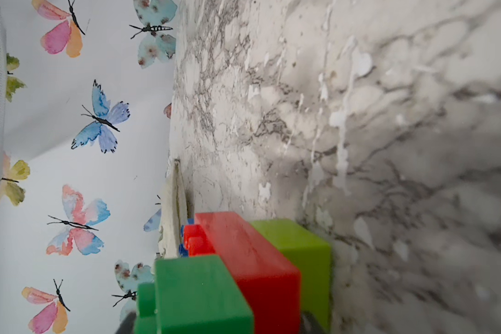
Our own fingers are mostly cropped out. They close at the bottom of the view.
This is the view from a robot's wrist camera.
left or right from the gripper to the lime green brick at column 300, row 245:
right
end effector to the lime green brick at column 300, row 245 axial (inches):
0.7
